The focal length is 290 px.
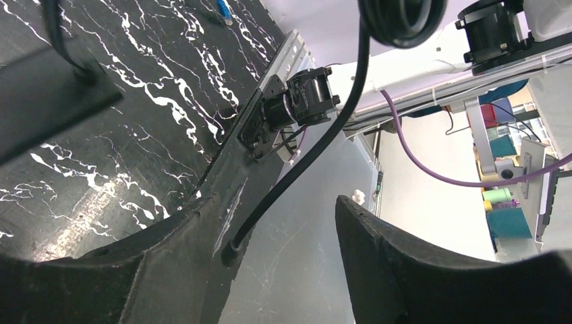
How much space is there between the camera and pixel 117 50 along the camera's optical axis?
1.153 ft

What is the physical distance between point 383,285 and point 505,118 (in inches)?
136.08

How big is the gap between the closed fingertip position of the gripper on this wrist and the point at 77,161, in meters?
0.251

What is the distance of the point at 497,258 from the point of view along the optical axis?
2191 millimetres

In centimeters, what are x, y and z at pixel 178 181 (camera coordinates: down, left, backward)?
(2.2, 13.4, -38.2)

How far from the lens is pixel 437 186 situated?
2.630 m

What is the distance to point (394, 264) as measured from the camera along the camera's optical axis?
7.2 centimetres

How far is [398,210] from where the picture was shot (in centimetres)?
271.1

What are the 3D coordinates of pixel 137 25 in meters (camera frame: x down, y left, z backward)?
(-0.183, 0.188, -0.380)

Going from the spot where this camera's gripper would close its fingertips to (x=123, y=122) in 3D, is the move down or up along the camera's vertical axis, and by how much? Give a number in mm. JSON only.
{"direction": "up", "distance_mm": 67}

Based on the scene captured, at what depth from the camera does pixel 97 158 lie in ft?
1.014

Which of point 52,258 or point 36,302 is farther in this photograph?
point 52,258

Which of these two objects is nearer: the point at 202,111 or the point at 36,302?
the point at 36,302

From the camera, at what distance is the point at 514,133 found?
2.671 meters

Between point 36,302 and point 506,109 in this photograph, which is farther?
point 506,109

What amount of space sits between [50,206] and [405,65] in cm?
45.7

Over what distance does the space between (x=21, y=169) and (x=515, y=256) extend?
9.277ft

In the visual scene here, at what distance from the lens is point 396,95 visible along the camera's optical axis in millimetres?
754

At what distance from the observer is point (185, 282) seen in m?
0.099

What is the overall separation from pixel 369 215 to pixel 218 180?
353 millimetres

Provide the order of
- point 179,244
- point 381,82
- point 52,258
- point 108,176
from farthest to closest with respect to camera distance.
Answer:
point 381,82 → point 108,176 → point 52,258 → point 179,244

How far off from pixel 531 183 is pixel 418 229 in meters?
2.042

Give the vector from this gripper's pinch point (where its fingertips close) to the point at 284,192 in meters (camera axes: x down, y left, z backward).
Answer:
(0.035, -0.011, -0.412)

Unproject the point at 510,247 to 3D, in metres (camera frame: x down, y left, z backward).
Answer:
(0.635, -1.765, -2.214)

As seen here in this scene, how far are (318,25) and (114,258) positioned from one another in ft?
2.411

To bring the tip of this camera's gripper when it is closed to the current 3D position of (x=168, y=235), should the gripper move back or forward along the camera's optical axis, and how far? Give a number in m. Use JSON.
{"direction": "back", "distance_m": 0.060}

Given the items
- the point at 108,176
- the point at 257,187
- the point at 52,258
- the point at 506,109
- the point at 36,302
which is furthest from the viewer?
the point at 506,109
